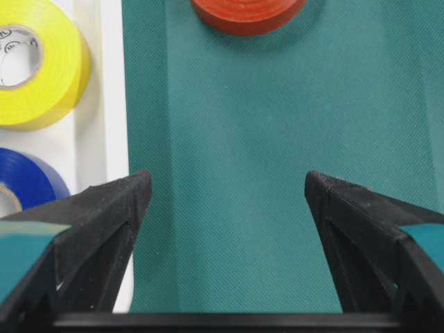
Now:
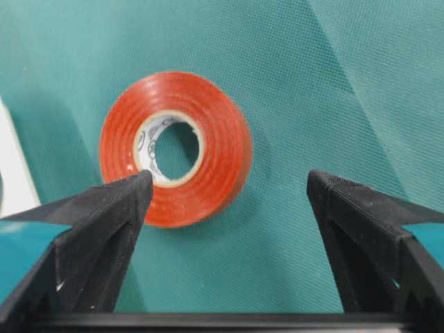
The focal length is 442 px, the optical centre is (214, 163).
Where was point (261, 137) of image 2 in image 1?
out of view
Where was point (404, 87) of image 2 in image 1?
out of view
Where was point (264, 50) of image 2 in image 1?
out of view
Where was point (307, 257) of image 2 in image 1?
[321, 92]
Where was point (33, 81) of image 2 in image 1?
out of view
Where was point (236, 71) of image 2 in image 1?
out of view
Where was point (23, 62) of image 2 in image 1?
out of view
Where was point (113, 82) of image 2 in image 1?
out of view
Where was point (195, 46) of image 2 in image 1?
out of view
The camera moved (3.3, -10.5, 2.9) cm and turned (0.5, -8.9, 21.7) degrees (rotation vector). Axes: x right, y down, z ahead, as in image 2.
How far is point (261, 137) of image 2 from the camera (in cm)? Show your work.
Same point in image 1: out of view, so can't triangulate
Depth ≈ 21.1 cm
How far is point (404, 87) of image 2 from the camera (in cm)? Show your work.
Same point in image 1: out of view, so can't triangulate
Depth ≈ 19.5 cm
